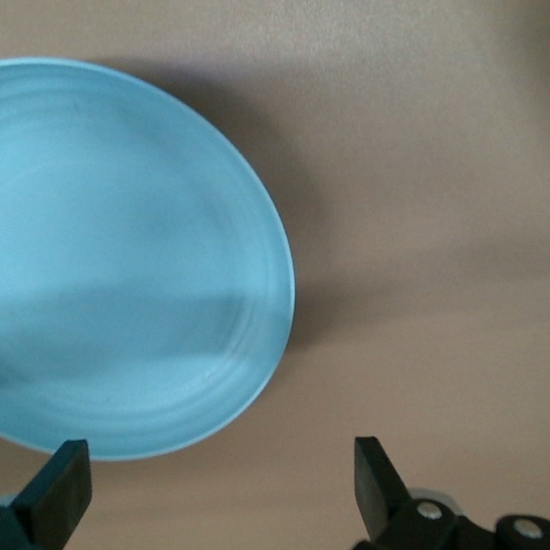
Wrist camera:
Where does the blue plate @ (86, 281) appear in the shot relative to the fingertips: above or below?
above
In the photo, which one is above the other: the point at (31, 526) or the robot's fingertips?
the robot's fingertips
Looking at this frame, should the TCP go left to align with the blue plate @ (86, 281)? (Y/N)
Y
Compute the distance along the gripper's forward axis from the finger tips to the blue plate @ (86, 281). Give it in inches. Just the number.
2.9
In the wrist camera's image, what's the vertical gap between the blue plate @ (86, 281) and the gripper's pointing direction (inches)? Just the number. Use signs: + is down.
-2.0
